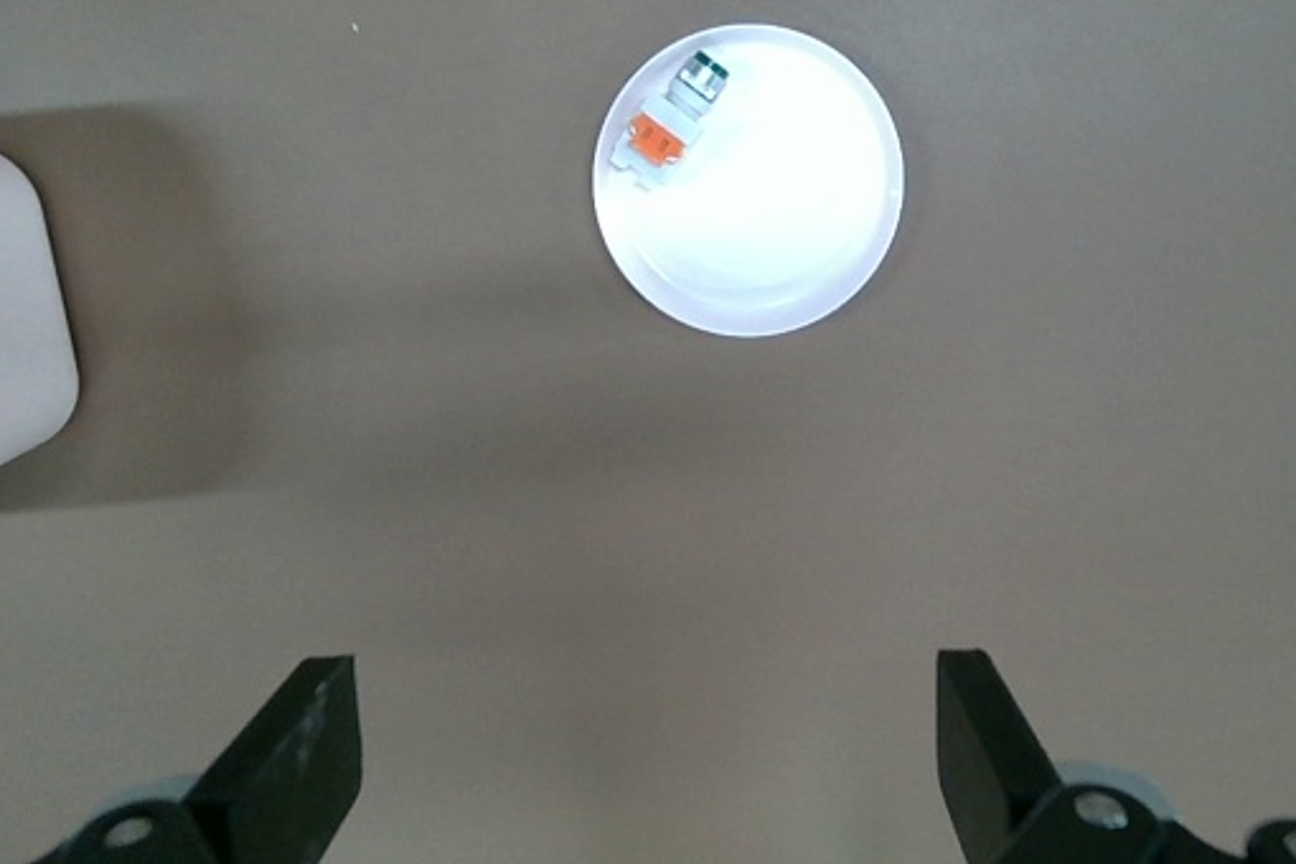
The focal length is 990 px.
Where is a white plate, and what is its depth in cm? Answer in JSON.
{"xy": [771, 227], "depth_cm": 59.9}
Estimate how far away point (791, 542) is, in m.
0.638
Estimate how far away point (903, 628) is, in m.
0.644
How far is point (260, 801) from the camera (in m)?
0.116
